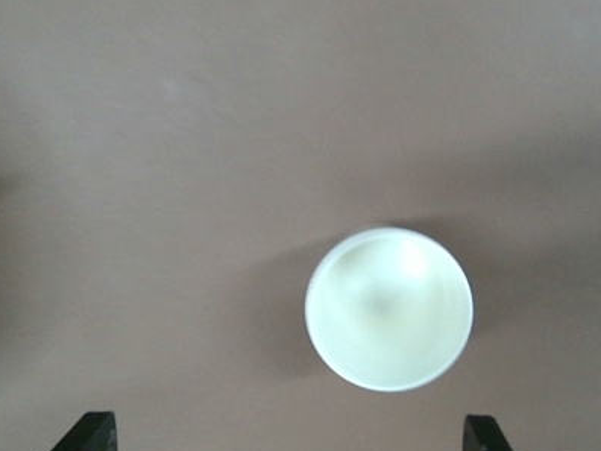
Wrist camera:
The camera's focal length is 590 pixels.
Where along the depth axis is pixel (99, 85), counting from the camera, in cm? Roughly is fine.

about 35cm

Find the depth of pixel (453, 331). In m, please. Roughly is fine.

about 0.27m

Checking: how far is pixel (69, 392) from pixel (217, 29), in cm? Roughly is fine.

about 24cm

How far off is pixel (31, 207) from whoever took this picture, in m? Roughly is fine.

about 0.36m

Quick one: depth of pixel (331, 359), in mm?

about 268mm

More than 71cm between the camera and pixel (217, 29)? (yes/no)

no

